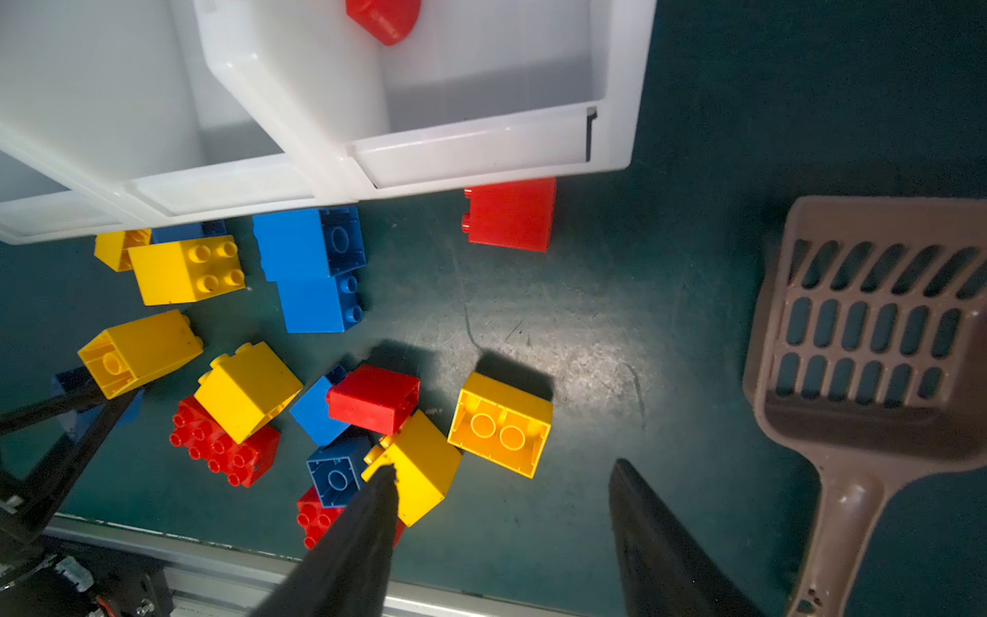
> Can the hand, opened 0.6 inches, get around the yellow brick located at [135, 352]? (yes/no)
No
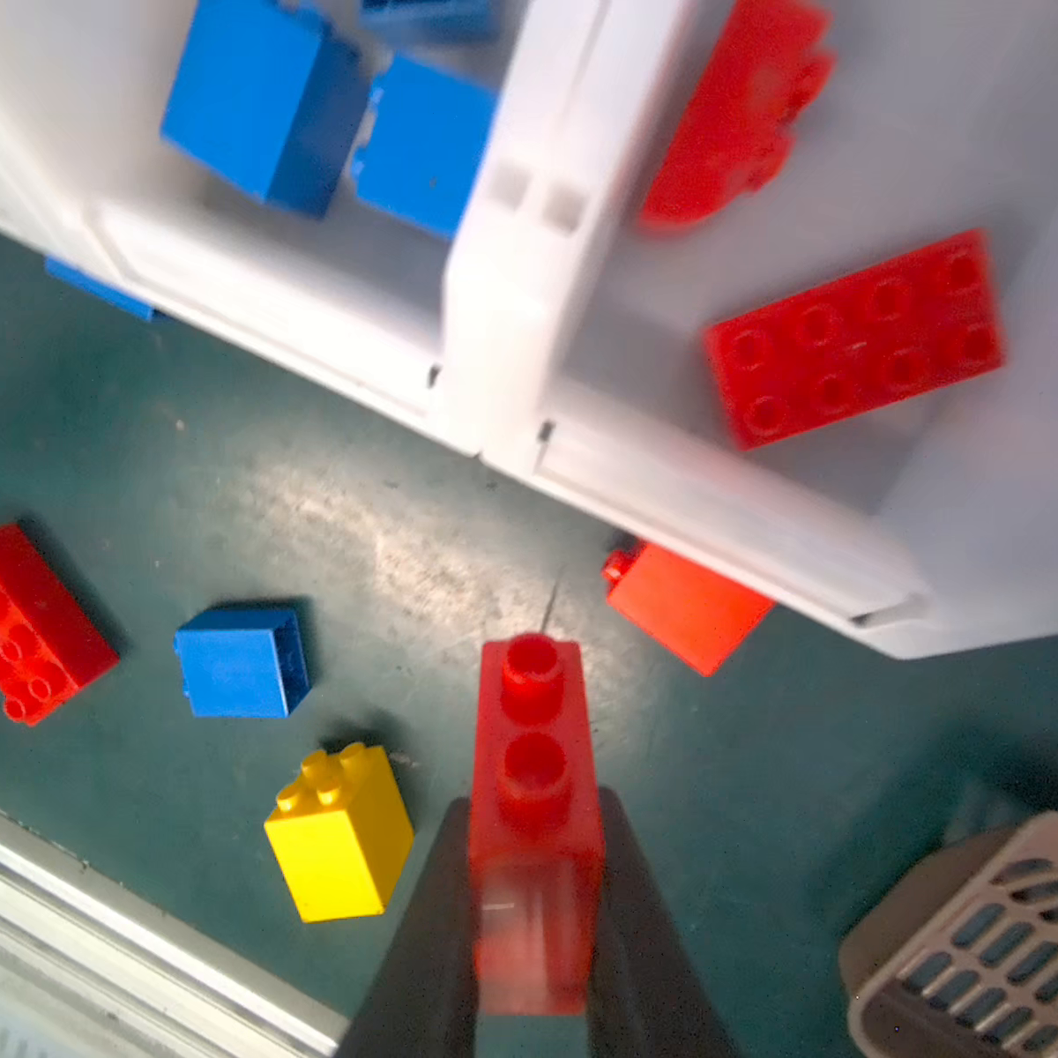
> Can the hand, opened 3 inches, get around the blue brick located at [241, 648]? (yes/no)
Yes
